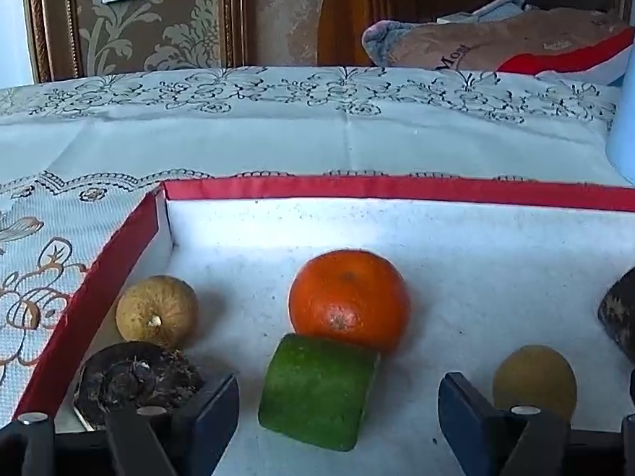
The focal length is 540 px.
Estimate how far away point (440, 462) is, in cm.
15.9
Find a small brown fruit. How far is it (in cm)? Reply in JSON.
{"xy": [534, 381], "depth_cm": 15.8}
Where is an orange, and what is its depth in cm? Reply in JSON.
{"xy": [349, 300], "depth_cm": 17.7}
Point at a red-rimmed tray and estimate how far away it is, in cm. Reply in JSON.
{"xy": [92, 295], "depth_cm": 17.7}
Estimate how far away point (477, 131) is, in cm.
39.4
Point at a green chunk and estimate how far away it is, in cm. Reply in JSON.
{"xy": [320, 401], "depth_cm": 14.8}
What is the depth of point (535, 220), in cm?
25.0
